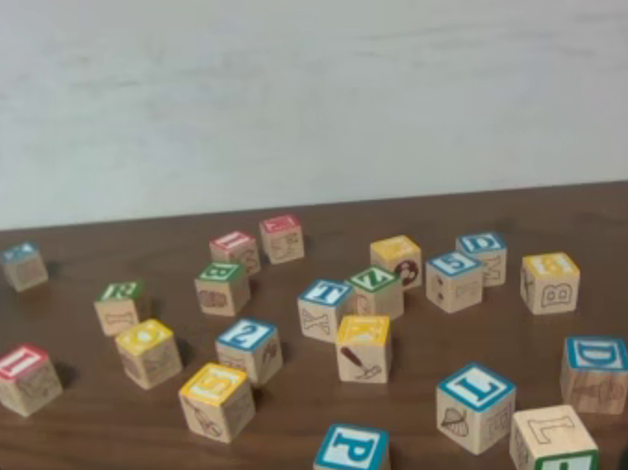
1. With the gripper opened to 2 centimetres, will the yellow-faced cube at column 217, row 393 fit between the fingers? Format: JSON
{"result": false}
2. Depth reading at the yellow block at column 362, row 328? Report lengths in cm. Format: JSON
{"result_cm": 36.9}
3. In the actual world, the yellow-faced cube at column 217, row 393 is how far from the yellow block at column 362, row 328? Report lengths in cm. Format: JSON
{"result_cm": 9.6}
